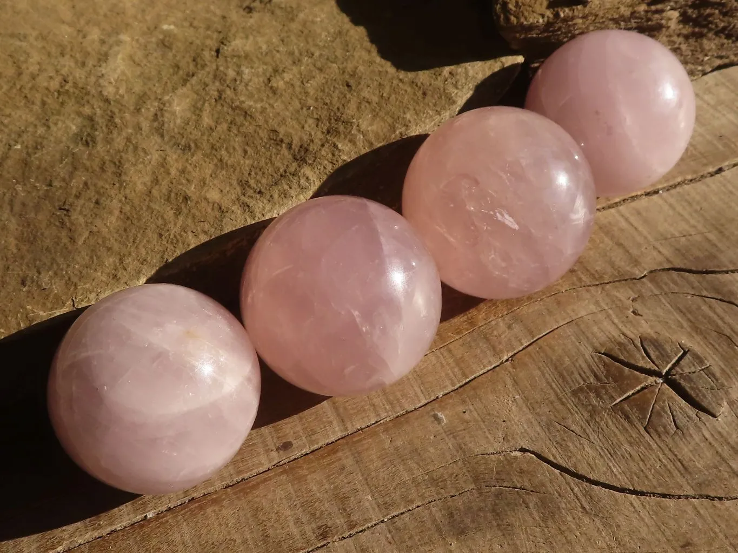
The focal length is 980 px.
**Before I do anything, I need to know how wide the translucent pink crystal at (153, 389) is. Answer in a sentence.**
It measures about 55 mm.

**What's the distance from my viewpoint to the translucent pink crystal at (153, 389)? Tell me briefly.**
249 mm, roughly.

